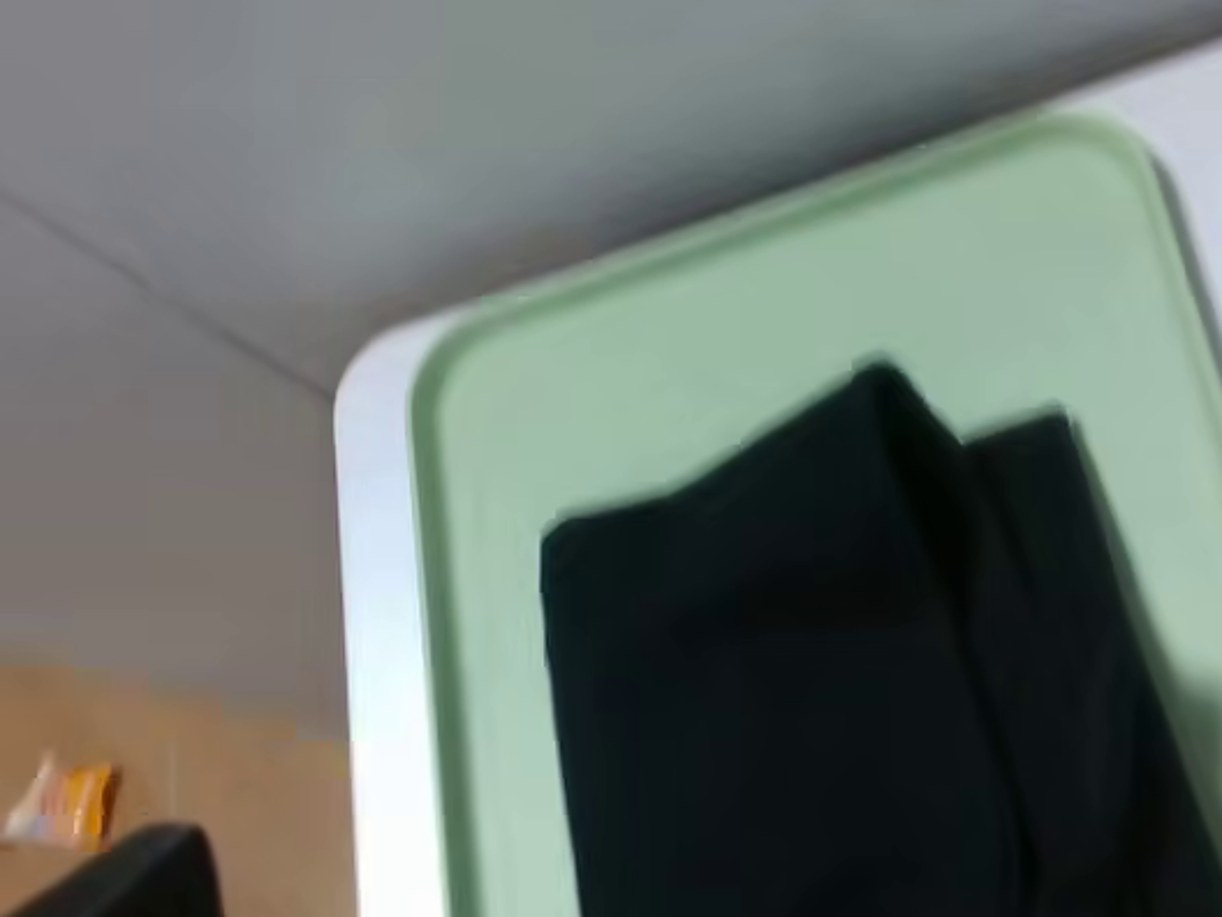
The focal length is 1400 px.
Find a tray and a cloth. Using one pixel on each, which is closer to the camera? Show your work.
Tray: at (1005, 260), depth ≈ 45.5 cm
Cloth: at (896, 867), depth ≈ 36.0 cm
Compare the depths: 36.0 < 45.5
Answer: cloth
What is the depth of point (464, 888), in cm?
45.8
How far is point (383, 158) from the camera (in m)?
0.47
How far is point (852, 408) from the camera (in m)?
0.41
